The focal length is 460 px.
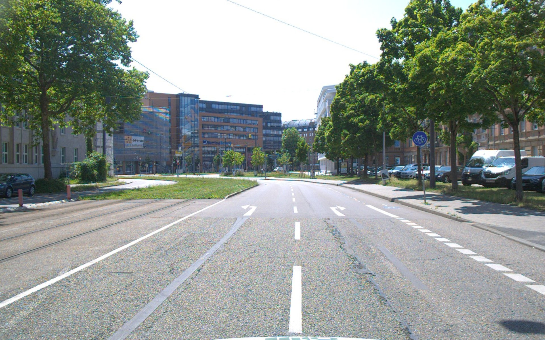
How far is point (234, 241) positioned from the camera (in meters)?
9.52

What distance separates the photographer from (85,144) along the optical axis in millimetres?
60025

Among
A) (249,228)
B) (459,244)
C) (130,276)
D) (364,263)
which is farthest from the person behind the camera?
(249,228)

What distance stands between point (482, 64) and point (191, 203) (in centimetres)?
1268

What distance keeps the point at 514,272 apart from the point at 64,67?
33779 millimetres

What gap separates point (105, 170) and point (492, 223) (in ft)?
154

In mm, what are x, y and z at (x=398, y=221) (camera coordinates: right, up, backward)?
(3497, -1495, -13129)

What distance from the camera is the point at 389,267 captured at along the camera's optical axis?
688cm

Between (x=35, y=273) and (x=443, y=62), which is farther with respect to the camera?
(x=443, y=62)

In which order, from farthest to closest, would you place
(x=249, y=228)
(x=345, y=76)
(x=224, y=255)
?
(x=345, y=76) → (x=249, y=228) → (x=224, y=255)

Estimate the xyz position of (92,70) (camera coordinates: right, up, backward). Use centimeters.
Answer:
(-1264, 631, -3144)

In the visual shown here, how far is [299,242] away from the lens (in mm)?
9294

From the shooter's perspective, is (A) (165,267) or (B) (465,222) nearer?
(A) (165,267)

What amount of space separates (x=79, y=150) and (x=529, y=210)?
180ft

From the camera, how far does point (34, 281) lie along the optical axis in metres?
6.09

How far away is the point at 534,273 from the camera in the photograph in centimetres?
672

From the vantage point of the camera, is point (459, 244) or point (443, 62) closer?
point (459, 244)

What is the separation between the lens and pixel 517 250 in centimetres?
892

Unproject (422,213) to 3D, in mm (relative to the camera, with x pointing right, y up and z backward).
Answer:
(5137, -1567, -16215)

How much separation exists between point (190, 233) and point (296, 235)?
2.48m

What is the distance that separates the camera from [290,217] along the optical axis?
13948 mm

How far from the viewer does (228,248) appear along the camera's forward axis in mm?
8636

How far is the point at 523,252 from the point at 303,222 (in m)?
5.54
